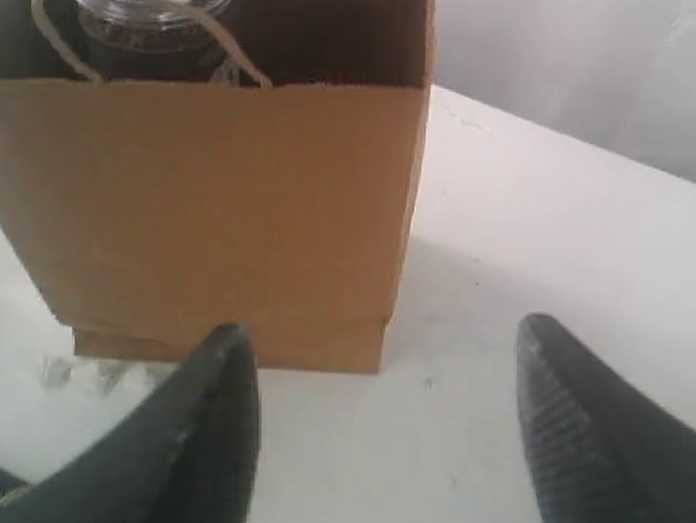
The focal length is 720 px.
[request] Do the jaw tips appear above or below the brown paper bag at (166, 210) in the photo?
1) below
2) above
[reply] 1)
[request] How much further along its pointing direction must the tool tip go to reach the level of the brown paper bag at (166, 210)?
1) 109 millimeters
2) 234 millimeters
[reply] 2)
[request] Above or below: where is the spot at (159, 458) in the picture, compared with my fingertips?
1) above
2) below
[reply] 2)
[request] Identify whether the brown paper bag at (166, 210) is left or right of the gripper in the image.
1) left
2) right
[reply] 1)
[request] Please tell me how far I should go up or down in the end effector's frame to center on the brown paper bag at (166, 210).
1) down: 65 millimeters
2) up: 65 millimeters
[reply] 1)
